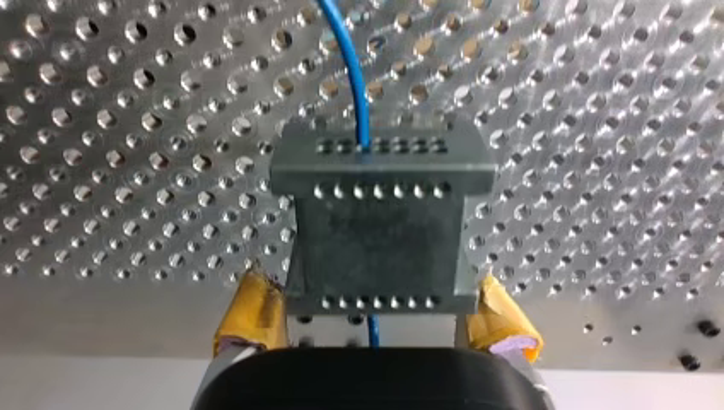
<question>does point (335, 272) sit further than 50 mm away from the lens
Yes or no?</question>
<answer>Yes</answer>
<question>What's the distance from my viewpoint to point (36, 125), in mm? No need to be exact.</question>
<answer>237</answer>
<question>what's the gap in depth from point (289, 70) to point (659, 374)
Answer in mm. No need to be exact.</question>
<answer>111</answer>
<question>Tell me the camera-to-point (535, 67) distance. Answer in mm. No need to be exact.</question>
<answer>225</answer>
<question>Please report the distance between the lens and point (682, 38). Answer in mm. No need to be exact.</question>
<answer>219</answer>
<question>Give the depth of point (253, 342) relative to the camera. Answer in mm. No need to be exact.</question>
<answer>120</answer>
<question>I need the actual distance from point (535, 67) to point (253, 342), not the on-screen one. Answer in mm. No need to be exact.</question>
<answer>174</answer>
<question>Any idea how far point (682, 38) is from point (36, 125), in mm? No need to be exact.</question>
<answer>288</answer>
